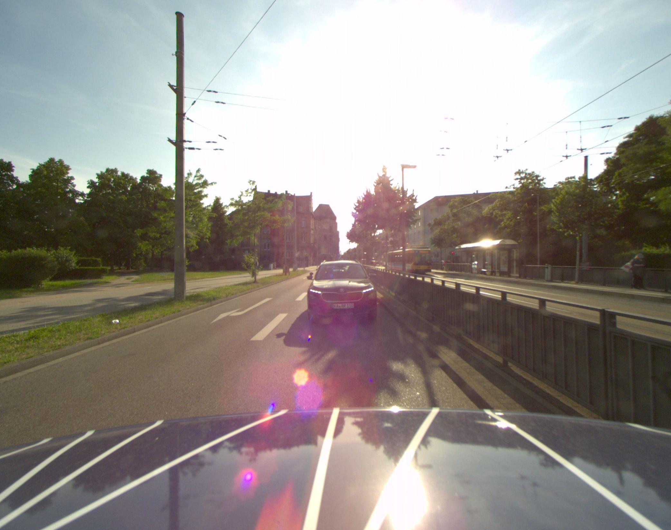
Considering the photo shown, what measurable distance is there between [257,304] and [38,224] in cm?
3022

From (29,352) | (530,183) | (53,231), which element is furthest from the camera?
(530,183)

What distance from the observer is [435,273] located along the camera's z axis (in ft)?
110

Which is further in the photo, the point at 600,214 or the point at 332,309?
the point at 600,214

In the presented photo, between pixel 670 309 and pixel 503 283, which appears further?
pixel 503 283

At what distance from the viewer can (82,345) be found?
5.84 meters

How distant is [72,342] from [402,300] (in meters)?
8.31

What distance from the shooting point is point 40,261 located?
1612 centimetres

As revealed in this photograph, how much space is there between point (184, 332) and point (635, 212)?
41.3m

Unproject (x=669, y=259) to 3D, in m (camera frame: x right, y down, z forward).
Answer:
(25.79, -0.47, 22.53)

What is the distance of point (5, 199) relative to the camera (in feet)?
82.0

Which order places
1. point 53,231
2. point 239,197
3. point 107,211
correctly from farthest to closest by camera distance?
point 107,211
point 53,231
point 239,197

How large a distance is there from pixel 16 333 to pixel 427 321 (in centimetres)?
955

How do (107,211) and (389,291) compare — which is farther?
(107,211)

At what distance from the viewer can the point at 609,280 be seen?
1492 centimetres

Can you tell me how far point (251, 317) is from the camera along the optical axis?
29.7 ft

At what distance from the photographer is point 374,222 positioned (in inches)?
617

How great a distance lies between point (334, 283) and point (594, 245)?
3284cm

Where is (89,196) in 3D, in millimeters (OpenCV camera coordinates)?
(-29263, -8233, 35089)

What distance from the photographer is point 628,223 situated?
28420 mm

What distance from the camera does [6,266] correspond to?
15.4 m

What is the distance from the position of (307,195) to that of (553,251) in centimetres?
5401

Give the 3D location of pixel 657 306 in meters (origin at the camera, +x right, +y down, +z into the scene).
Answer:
(11.10, 1.43, 10.08)
